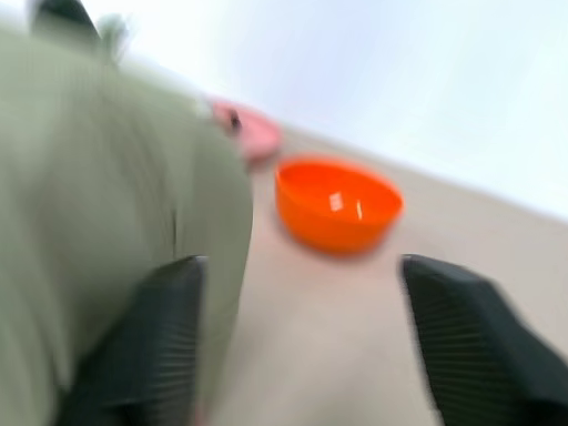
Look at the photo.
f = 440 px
Out of the spot at column 230, row 148 and the spot at column 534, row 355, the one further from the camera is the spot at column 230, row 148.
Out of the spot at column 404, row 264 and the spot at column 162, row 294, the one further from the camera is the spot at column 404, row 264.
Out of the spot at column 51, row 150 and the spot at column 276, row 229, the one further from the camera is the spot at column 276, row 229.
A string stretched from the spot at column 276, row 229 to the spot at column 230, row 148 would measure 26.0 centimetres.
The direct distance between the spot at column 162, row 294 and the spot at column 534, row 355 works out to 5.8 centimetres.
Seen from the camera, the spot at column 122, row 330 lies at a depth of 6.5 centimetres.
The actual distance between the spot at column 404, row 264 and the spot at column 122, row 330 is close to 6.6 centimetres.
